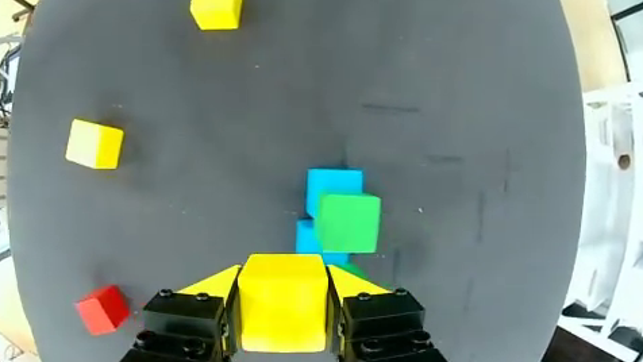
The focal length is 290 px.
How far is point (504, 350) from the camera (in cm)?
20.4
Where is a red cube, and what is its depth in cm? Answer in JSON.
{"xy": [103, 309], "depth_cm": 16.0}
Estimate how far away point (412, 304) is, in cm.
6.7
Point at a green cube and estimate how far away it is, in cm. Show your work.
Pixel: (349, 216)
Opposite edges: (346, 251), (348, 194)
Size in the image = √((348 - 346)² + (251 - 194)²) = 57 px
True size ≈ 2.9 cm
Distance = focal length × true size / size in the image = 290 × 2.9 / 57 = 14.8 cm
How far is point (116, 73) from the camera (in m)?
0.191
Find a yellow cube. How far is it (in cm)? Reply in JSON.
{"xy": [93, 145], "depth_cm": 16.0}
